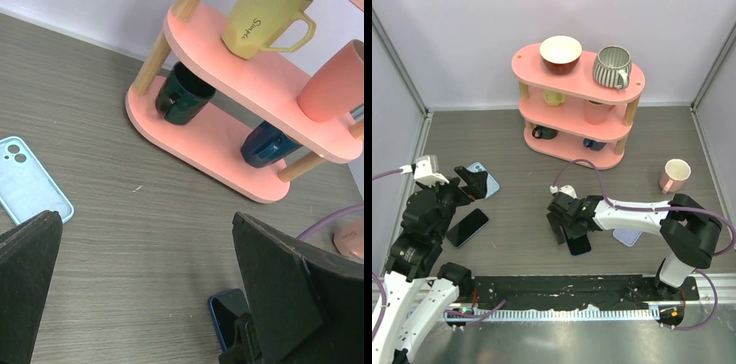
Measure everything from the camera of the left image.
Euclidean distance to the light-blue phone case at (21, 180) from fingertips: 32.5 centimeters
